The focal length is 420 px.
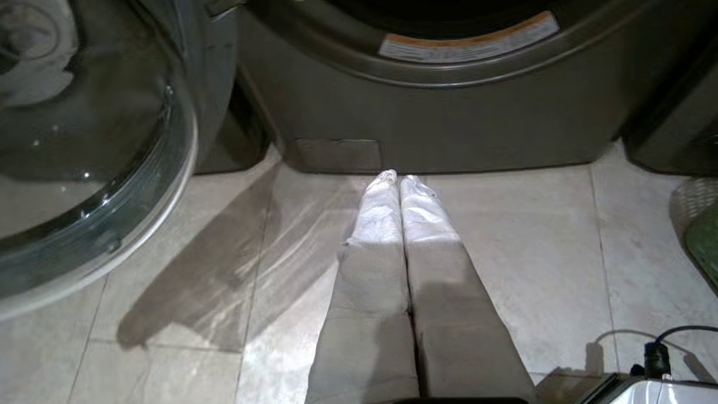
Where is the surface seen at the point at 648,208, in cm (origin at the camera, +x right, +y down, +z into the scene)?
(55.5, 1.3, 79.9)

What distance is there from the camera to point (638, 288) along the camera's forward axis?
2.406 ft

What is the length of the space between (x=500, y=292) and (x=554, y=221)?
0.585ft

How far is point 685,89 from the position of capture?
645 mm

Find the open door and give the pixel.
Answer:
[62,142]

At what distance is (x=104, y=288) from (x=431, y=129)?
756 mm

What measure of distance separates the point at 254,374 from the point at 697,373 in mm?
751

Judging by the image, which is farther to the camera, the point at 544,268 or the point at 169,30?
the point at 544,268

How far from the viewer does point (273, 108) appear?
71.3 centimetres

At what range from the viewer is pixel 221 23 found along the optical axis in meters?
0.47

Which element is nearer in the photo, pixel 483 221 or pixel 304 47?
pixel 304 47

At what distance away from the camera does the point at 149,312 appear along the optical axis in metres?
0.84

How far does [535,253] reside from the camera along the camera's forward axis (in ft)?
2.56

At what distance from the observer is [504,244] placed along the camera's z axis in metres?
0.79

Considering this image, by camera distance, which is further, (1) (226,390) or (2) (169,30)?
(1) (226,390)

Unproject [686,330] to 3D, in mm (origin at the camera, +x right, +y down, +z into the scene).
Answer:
(555, 217, 696)

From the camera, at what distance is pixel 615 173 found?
0.83 meters

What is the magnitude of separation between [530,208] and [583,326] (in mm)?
235
